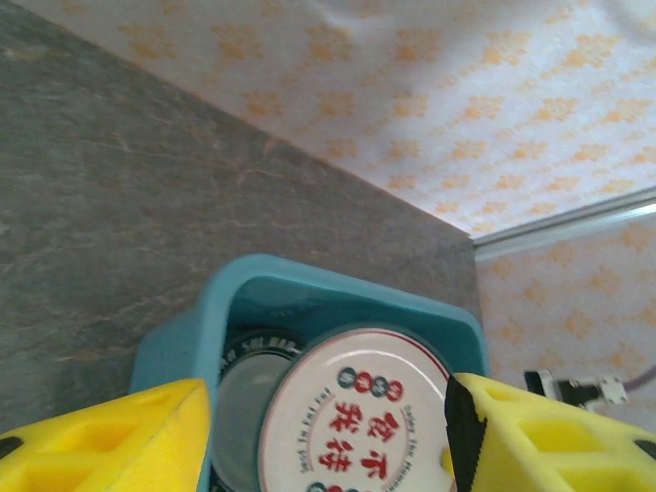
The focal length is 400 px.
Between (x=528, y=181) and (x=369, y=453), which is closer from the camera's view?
(x=369, y=453)

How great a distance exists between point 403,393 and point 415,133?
0.372m

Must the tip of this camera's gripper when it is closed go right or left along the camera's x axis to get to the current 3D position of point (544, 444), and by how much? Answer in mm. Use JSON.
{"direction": "right", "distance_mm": 38}

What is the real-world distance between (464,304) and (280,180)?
1.548ft

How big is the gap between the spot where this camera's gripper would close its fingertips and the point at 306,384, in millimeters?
214

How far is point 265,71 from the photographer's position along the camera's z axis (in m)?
0.457

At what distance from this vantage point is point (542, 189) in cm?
71.3

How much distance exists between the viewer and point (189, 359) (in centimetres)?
22.7

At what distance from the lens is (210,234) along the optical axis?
1.487 feet

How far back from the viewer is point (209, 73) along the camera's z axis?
1.508 ft

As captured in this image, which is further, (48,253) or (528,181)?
(528,181)

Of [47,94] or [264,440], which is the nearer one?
[264,440]

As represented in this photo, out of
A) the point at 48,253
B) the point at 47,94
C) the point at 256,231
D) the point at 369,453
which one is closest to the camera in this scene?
the point at 369,453

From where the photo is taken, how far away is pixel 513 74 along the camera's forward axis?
0.461 meters

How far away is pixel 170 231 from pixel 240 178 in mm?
120

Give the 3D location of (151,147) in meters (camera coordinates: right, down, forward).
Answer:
(-0.184, -0.107, 0.430)

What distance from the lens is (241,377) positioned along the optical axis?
15.88 inches

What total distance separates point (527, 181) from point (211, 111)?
0.529 m

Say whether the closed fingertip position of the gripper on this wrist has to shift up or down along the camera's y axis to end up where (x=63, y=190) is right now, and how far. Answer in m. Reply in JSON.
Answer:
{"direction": "up", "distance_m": 0.086}

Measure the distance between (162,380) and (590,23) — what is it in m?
0.509

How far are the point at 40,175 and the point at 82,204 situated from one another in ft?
0.131

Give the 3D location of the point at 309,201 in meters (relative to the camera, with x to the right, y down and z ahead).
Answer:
(-0.020, -0.065, 0.574)

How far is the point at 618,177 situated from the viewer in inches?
26.51

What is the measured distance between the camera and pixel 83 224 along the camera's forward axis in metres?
0.365

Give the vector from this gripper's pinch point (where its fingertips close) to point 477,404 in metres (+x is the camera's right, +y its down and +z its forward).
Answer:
(0.027, -0.006, -0.019)

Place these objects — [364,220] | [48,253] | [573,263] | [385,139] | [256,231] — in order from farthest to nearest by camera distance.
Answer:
[573,263]
[364,220]
[385,139]
[256,231]
[48,253]

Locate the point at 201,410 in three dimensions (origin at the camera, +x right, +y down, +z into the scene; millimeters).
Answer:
(-27, 37, 90)
